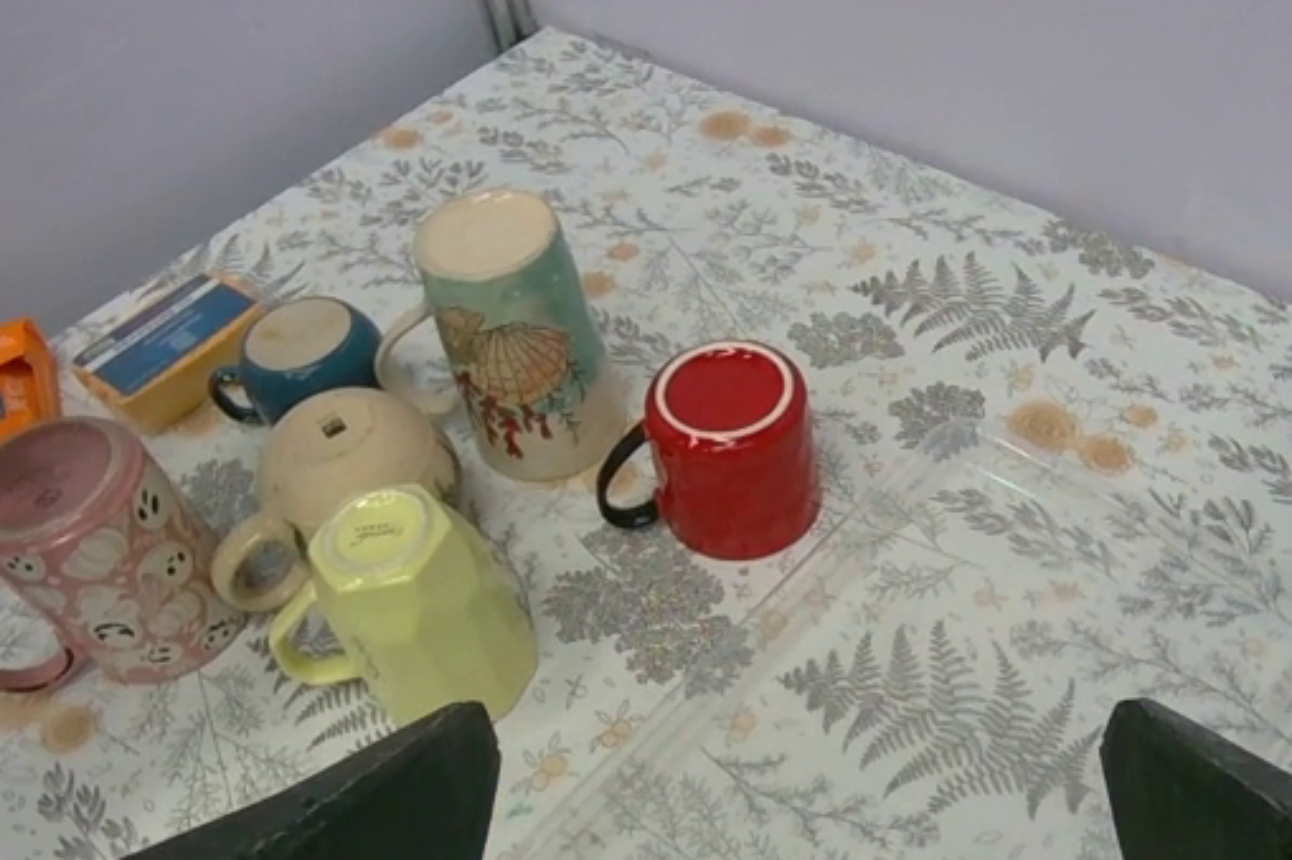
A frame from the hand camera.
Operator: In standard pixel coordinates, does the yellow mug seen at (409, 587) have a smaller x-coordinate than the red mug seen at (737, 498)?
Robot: yes
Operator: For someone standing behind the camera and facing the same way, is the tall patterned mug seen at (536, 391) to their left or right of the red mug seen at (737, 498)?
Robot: left
